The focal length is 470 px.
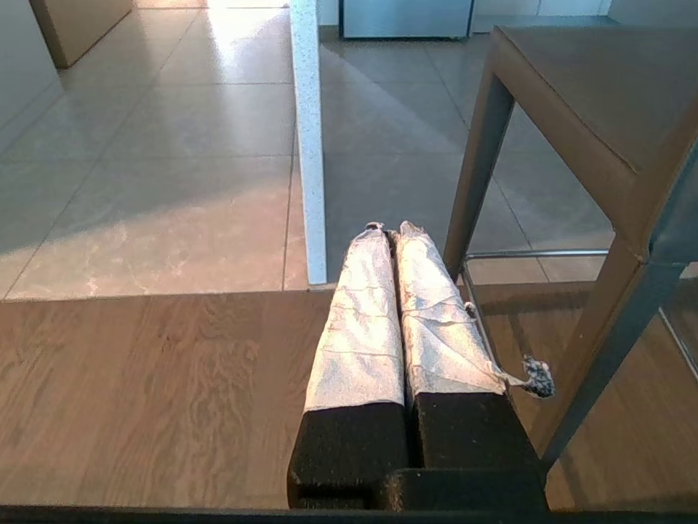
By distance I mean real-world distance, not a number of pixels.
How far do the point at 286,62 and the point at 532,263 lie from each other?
4.754 ft

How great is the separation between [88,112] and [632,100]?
67.98 inches

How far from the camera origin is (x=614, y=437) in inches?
31.40

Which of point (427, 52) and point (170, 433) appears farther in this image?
point (427, 52)

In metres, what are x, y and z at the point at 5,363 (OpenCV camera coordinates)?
(-0.653, 0.193, 0.883)

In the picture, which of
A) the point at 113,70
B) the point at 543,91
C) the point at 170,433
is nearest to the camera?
the point at 543,91

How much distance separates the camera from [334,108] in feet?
5.62

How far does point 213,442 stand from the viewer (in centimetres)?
78.3

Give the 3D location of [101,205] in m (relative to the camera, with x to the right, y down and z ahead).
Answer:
(-0.657, -0.149, 1.249)

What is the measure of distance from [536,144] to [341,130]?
0.64m

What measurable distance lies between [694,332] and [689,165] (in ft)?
2.86

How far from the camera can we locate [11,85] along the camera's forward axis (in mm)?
1454

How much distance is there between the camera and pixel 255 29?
7.721 ft

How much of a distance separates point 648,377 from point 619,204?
0.71 m

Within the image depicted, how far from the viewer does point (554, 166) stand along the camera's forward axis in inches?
56.84

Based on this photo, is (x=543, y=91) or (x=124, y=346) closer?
(x=543, y=91)

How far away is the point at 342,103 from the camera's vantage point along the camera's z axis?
174.2cm

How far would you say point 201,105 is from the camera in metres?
1.72

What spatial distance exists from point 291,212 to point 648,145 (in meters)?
0.97

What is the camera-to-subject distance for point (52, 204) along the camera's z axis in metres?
1.24

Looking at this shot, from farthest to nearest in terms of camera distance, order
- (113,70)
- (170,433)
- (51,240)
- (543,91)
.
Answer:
(113,70) → (51,240) → (170,433) → (543,91)

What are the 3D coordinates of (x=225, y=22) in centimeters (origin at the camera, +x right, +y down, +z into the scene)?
(-63.4, -122.6, 242.2)

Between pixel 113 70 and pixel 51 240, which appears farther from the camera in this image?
pixel 113 70
